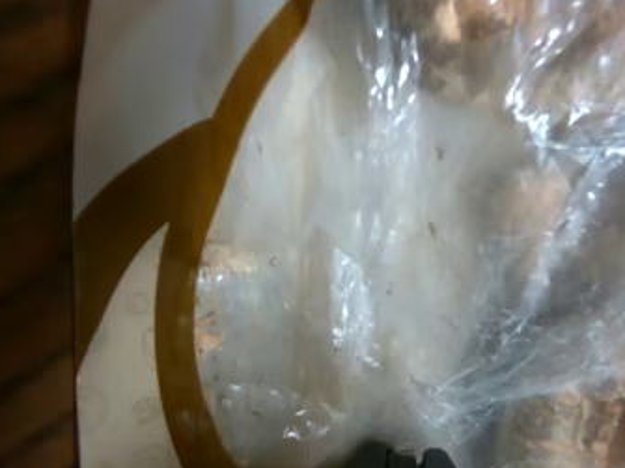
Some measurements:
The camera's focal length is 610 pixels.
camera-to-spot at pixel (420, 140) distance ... 91 mm.
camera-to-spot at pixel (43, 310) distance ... 70 mm.
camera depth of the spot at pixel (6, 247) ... 66 mm.
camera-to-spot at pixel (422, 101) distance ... 90 mm.
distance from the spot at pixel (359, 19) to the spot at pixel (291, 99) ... 15 mm.
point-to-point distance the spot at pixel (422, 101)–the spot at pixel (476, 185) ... 17 mm.
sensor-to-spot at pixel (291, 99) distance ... 79 mm.
